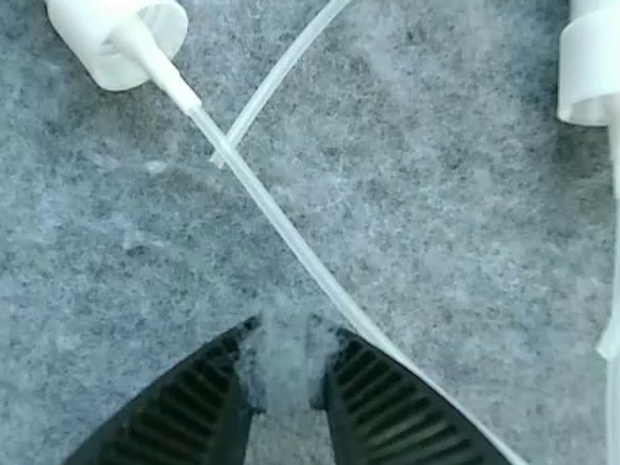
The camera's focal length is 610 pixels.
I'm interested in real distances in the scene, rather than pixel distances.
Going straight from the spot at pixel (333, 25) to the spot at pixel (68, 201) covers 7 cm.
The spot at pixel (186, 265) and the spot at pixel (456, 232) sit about 6 cm from each other.
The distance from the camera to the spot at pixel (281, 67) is 13 cm.
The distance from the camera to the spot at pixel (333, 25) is 13 cm.
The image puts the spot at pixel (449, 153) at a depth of 13 cm.
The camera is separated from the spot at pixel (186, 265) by 13 cm.
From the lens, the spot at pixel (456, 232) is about 13 cm away.
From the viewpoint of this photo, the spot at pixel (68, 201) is 14 cm away.
